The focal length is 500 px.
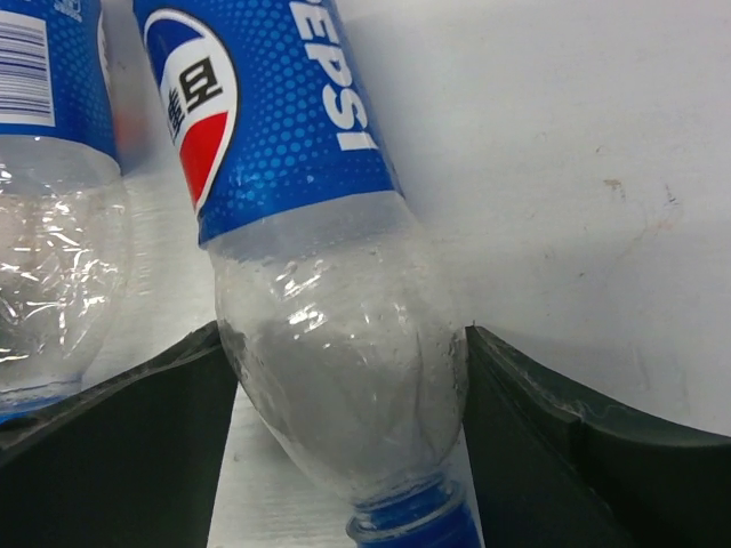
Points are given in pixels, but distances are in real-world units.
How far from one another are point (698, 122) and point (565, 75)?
0.042m

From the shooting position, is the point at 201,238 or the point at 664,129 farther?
the point at 664,129

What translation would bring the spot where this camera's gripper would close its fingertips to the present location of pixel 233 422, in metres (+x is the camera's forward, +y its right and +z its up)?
(0.011, -0.037, -0.031)

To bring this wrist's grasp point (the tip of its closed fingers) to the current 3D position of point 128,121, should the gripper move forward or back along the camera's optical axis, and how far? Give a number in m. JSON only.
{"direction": "forward", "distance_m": 0.031}

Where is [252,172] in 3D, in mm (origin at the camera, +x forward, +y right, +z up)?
(112, -26, 23)

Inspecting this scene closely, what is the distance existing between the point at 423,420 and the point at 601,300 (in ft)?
0.236

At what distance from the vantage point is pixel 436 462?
11.8 centimetres

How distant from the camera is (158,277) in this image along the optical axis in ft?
0.561

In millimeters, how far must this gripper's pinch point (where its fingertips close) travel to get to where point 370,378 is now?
41

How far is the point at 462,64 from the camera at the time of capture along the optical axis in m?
0.165

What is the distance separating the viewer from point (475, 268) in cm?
15.6

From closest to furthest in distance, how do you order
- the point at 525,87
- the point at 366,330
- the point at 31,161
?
the point at 366,330 < the point at 31,161 < the point at 525,87

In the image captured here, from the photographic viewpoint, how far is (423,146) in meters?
0.163

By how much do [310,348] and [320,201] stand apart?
33 millimetres

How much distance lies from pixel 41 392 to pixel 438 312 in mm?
115

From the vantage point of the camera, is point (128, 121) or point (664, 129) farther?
point (128, 121)

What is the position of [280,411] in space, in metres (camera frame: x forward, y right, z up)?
(0.115, -0.020, -0.032)

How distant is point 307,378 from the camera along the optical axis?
0.110m

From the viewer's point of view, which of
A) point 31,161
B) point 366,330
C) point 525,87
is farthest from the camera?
point 525,87

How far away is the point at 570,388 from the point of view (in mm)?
94

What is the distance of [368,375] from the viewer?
10.9 centimetres

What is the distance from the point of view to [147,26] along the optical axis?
126 millimetres

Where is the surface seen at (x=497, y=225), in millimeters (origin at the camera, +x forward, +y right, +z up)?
(157, 41, 15)

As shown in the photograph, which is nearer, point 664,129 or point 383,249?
point 383,249

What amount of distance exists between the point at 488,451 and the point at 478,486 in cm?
1.6

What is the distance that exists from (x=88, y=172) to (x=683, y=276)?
0.180m

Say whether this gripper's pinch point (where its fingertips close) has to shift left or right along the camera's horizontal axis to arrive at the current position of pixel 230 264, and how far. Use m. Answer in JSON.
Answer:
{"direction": "left", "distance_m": 0.026}
